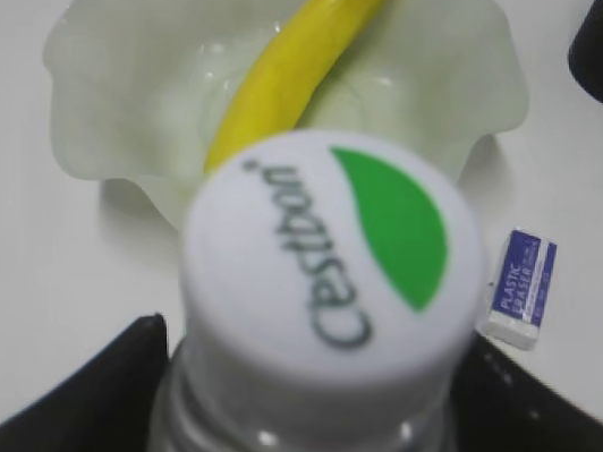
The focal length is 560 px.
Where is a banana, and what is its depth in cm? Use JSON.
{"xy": [270, 102], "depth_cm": 25.3}
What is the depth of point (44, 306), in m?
0.239
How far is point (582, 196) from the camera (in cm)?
27.3
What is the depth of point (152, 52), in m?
0.299
